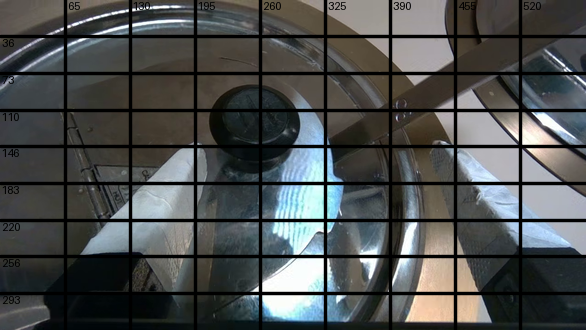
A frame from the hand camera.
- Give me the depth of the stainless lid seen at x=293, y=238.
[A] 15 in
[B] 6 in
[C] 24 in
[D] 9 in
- [B]
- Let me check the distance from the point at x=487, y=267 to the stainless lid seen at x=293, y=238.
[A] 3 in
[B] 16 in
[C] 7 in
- [A]
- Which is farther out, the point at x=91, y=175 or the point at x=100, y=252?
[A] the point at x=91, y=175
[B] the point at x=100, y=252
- [A]
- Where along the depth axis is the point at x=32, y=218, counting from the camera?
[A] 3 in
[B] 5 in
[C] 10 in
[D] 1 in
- [B]
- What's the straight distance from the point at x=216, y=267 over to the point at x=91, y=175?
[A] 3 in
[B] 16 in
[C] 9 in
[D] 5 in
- [A]
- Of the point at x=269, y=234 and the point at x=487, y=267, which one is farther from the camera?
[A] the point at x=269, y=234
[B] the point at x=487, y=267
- [A]
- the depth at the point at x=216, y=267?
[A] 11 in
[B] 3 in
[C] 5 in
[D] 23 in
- [C]
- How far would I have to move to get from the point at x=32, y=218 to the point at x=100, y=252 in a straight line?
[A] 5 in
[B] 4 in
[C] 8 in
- [B]
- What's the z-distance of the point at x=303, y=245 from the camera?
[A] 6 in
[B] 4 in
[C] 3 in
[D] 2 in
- [A]
